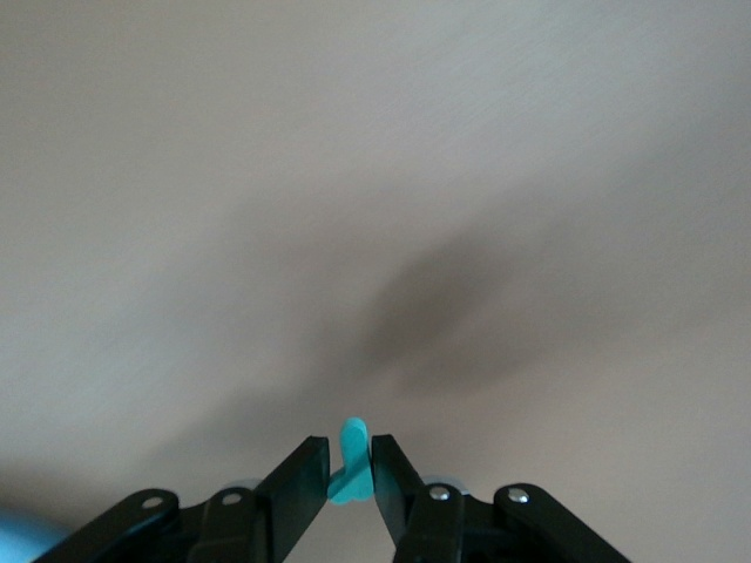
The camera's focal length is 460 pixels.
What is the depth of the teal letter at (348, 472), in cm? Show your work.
Real size ≈ 2.4 cm
Edge pixels: (344, 423), (351, 501)
Size in the image = √((351 - 344)² + (501 - 423)²) = 78 px
Distance from the camera = focal length · real size / size in the image = 460 · 2.4 / 78 = 14.2 cm
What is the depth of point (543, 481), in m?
0.199
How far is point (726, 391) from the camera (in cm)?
18.5
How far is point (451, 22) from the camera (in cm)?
15.8
